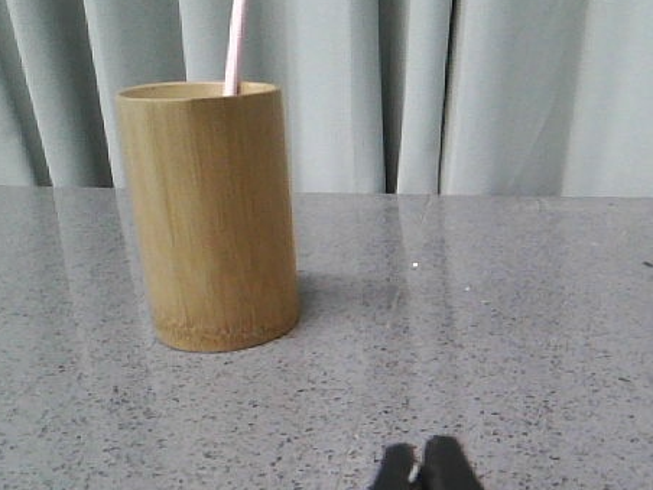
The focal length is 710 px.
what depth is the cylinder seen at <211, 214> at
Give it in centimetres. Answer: 34.0 centimetres
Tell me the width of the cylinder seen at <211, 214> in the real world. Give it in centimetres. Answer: 7.5 centimetres
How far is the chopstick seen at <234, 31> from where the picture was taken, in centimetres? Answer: 38.2 centimetres
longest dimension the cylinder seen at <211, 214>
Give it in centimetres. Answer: 14.7 centimetres
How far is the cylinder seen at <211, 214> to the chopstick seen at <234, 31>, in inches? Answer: 4.4 inches
